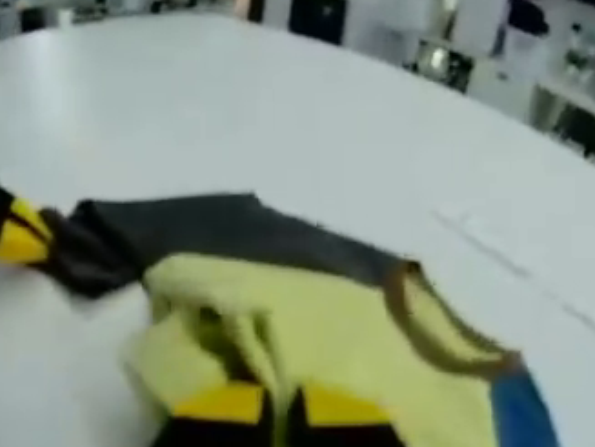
### I need to know: is pixel <26, 24> over 7.2 m from the camera? Yes or no?
no

### How far is pixel <266, 193> from pixel <499, 4>? Use m. Leave out the unit.
2.23

### Find the depth of pixel <552, 24>. Use m. Leave out the unit.
4.16

### Can you measure pixel <26, 24> to pixel <568, 398>? Use m. Leave out the unit.
5.56

### More than 0.9 m between the camera and pixel <266, 193>? Yes or no?
no

